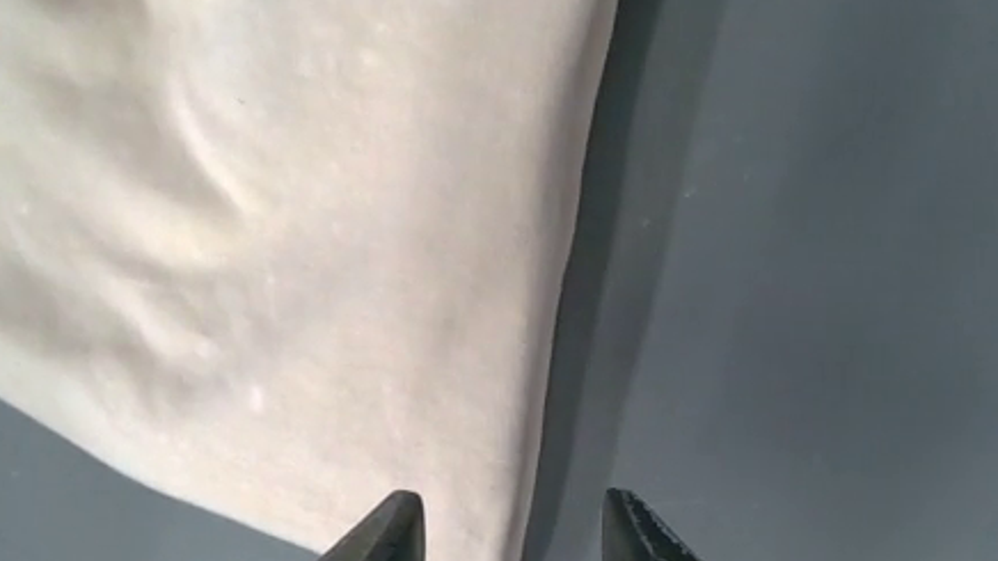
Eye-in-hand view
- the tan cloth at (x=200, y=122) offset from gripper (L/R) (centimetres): left by 7.0
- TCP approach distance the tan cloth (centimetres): 9.1
